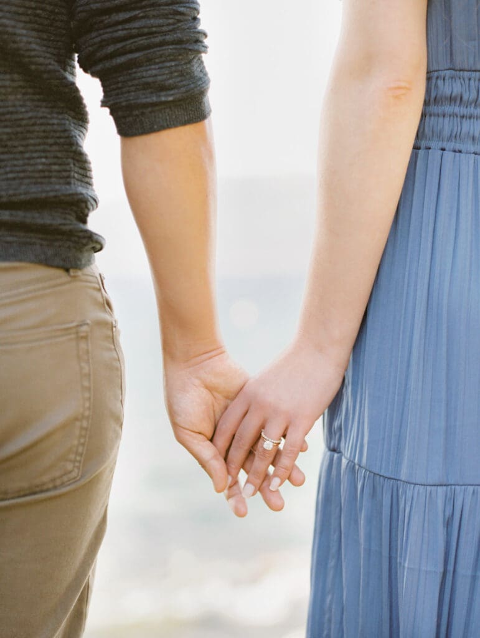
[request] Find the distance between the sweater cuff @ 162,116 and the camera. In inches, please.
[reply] I'd say 40.8 in.
